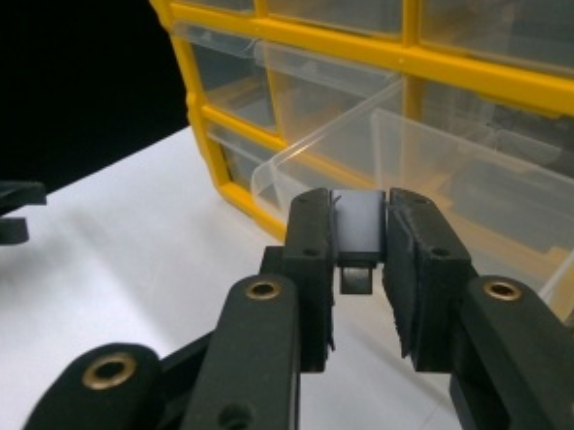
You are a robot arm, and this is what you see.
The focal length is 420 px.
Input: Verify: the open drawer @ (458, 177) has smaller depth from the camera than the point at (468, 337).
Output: no
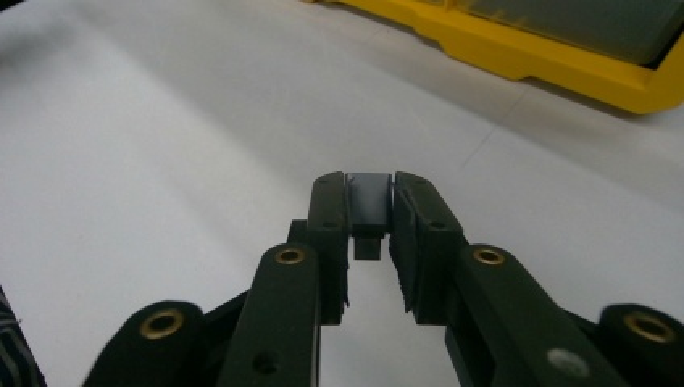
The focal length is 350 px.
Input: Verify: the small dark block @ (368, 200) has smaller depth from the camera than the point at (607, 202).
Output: yes
